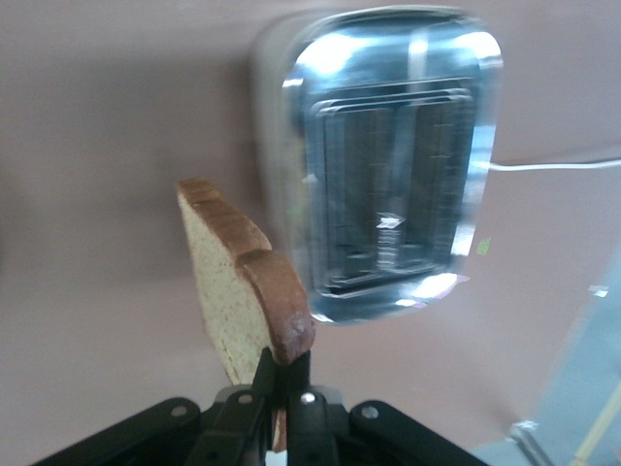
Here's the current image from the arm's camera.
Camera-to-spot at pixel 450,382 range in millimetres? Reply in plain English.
760 millimeters.
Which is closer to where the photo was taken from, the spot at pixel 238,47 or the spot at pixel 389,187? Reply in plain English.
The spot at pixel 389,187 is nearer the lens.
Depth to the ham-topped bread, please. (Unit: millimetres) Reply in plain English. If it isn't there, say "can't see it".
can't see it
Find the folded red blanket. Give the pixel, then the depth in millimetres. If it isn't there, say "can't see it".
can't see it
